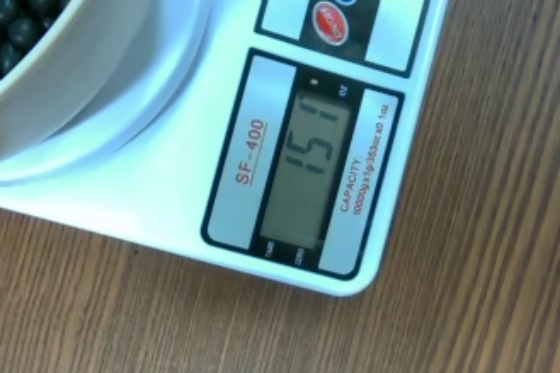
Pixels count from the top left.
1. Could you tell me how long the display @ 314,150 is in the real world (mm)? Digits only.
51
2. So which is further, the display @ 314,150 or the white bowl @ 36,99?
display
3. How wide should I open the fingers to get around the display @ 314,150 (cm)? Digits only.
2.0
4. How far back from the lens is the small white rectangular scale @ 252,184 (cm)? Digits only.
18.7
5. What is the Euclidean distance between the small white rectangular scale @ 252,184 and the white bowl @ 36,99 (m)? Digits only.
0.082
